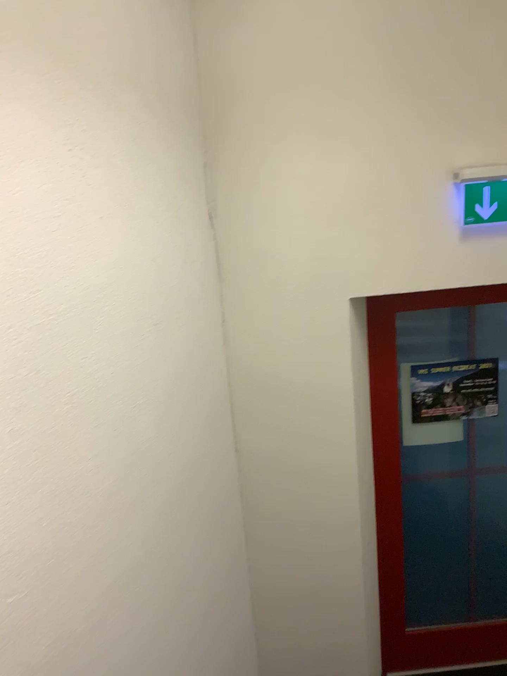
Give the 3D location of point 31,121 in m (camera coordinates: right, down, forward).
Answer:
(-0.50, -0.47, 1.26)

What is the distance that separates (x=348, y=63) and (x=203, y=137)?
23.4 inches

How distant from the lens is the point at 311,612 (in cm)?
252

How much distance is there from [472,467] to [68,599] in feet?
6.95

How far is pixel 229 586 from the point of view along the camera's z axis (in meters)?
2.33

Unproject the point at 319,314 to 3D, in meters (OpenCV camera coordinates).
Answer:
(0.27, -0.07, 2.24)

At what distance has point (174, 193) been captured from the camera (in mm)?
1922

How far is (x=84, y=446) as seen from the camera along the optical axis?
1.45 metres

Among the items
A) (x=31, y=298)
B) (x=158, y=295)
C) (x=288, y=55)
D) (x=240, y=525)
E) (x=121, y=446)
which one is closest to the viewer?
(x=31, y=298)

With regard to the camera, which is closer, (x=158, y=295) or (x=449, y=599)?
(x=158, y=295)

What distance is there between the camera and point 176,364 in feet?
6.37

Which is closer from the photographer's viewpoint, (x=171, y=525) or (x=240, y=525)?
(x=171, y=525)

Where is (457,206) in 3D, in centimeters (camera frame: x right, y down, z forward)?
(78, -48, 215)

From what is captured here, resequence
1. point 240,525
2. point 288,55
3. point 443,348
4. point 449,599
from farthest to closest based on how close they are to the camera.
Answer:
point 449,599
point 443,348
point 240,525
point 288,55

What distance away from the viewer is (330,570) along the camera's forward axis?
2.47 metres

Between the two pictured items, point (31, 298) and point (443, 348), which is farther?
point (443, 348)

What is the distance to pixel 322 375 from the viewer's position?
2.29 metres

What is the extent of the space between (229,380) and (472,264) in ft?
3.53

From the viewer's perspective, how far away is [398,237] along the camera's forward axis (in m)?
2.20

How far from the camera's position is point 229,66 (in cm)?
204

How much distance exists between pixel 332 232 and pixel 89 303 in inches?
42.0

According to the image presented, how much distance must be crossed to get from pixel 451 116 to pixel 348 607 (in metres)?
2.12

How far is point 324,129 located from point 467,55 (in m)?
0.58
